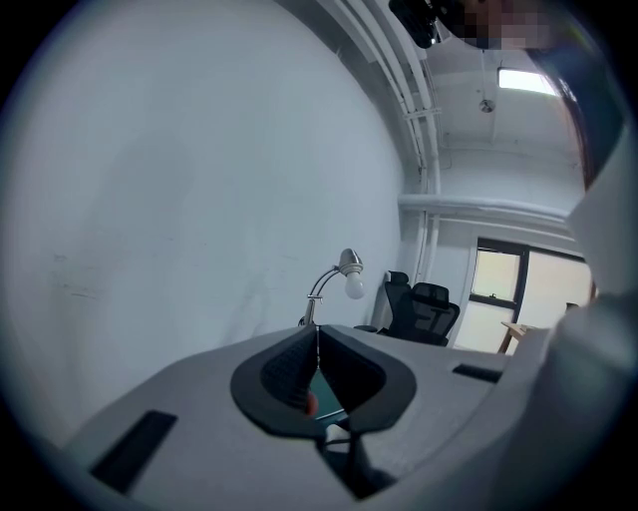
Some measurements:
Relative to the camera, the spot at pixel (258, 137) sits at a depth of 48.2 centimeters.
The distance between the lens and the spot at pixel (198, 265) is 41.7 centimeters.
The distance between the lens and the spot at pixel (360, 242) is 122.9 centimeters.
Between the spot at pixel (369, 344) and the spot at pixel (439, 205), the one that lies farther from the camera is the spot at pixel (439, 205).
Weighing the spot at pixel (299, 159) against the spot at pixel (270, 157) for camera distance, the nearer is the spot at pixel (270, 157).
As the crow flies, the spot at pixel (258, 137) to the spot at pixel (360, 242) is 101.3 centimeters.
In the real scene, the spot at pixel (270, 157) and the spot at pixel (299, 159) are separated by 16.2 centimeters, point to point.
